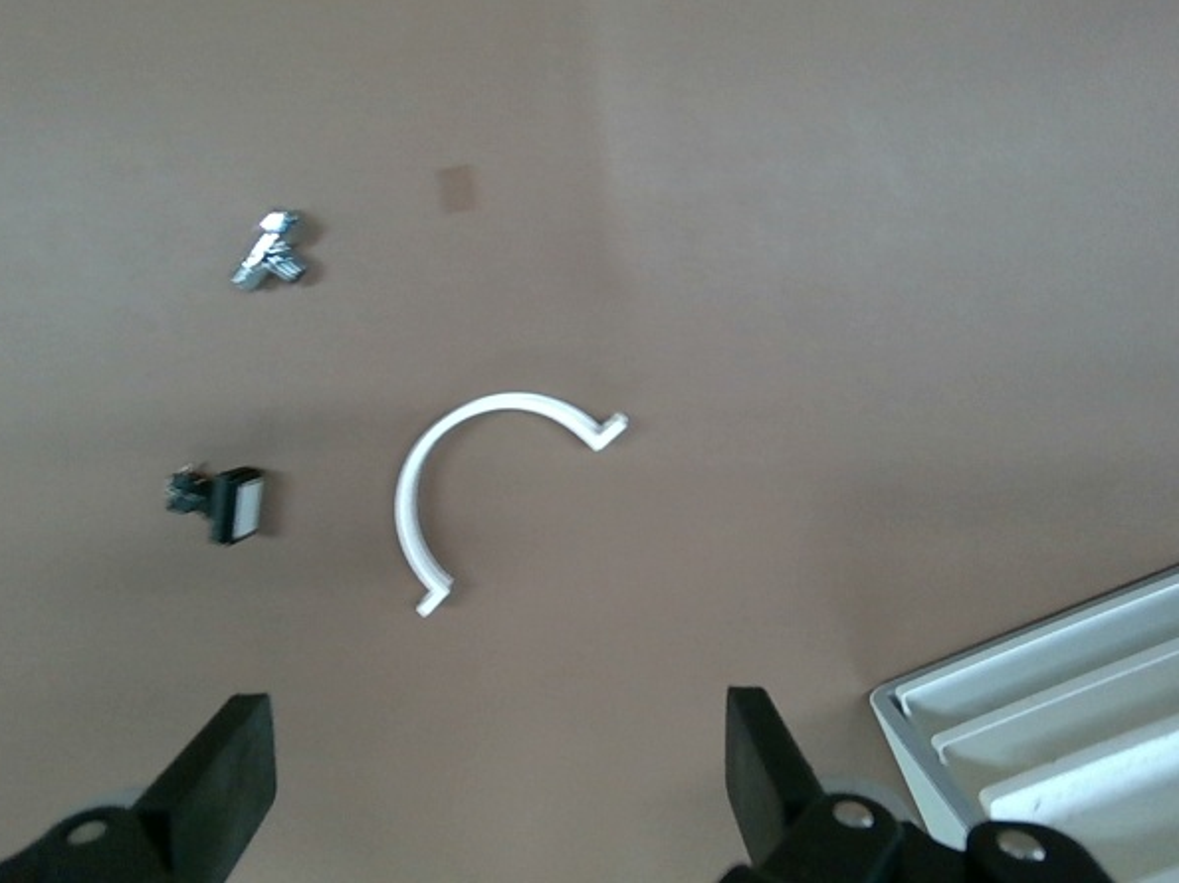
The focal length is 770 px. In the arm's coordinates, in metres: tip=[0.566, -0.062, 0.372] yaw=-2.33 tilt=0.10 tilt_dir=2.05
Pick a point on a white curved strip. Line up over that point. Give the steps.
White curved strip: pixel (569, 416)
Going straight down, the gripper lands at: (553, 410)
Gap right in the image: about 0.012 m
Gap up in the image: about -0.004 m
Image right, in the arm's axes = (cos(yaw), sin(yaw)) = (cos(-2.33), sin(-2.33)) = (-0.688, -0.725)
Image up, in the arm's axes = (-sin(yaw), cos(yaw)) = (0.725, -0.688)
Move = gap right * image right + gap up * image up = 0.012 * (-0.688, -0.725) + (-0.004) * (0.725, -0.688) = (-0.011, -0.006) m
New position = tip + move = (0.566, -0.062) + (-0.011, -0.006) = (0.555, -0.068) m
Distance to move = sqrt((-0.011)^2 + (-0.006)^2) = 0.013 m
Lined up already (within 0.02 m)? 0.013 < 0.02, so yes
